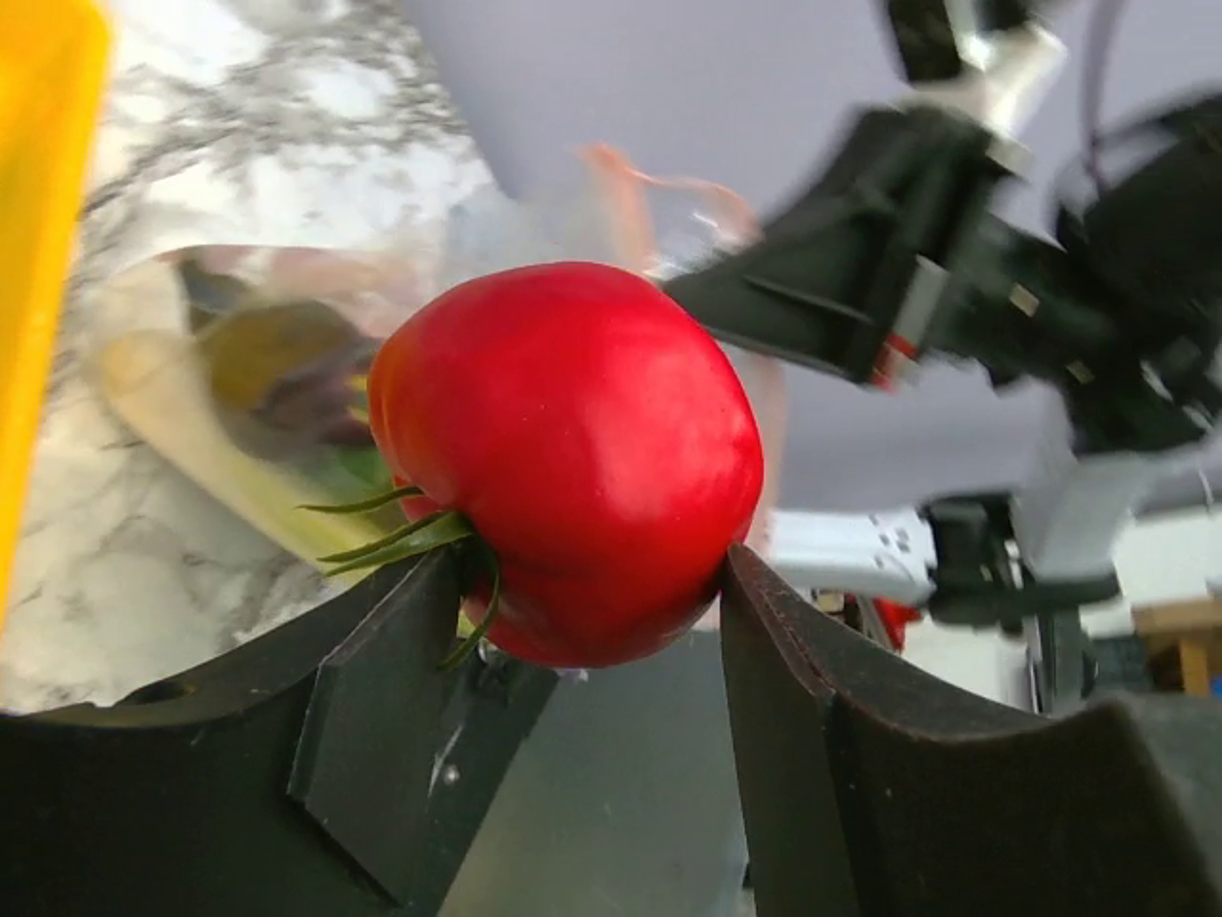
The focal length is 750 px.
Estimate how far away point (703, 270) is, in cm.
26.6
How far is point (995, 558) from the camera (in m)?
0.548
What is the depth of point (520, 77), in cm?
71.2
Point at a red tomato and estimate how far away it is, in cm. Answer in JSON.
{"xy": [554, 402], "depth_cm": 11.9}
